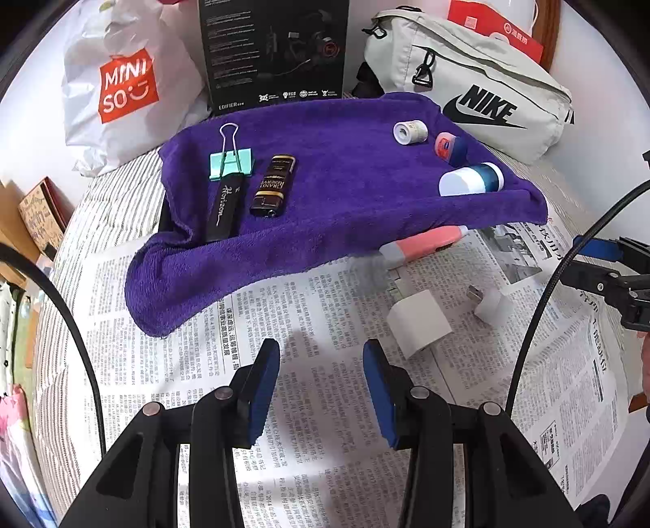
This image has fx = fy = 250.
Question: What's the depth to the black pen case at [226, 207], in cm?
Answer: Looks like 17.7 centimetres.

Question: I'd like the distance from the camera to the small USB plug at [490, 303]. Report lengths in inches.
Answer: The depth is 5.4 inches.

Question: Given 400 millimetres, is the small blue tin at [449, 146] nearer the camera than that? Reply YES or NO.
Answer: YES.

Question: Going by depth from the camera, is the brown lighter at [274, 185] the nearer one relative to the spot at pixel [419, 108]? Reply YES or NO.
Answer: YES.

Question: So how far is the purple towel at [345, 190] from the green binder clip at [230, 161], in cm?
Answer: They're about 11.3 centimetres apart.

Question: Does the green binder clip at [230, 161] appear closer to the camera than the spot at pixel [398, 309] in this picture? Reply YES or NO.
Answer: NO.

